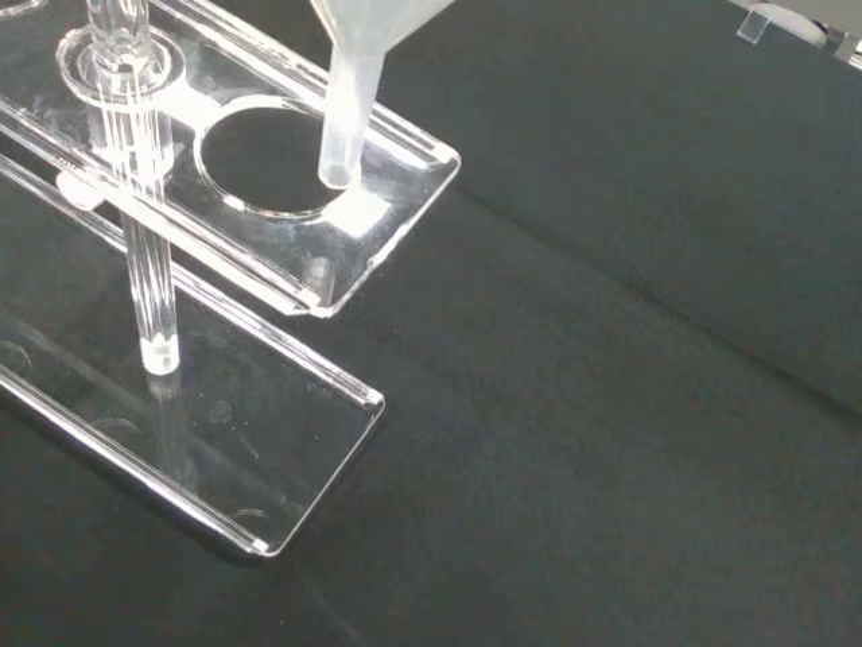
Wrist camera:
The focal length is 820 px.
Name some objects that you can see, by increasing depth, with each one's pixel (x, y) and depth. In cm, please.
clear test tube: [132, 135]; 23.7 cm
clear acrylic rack: [228, 418]; 39.5 cm

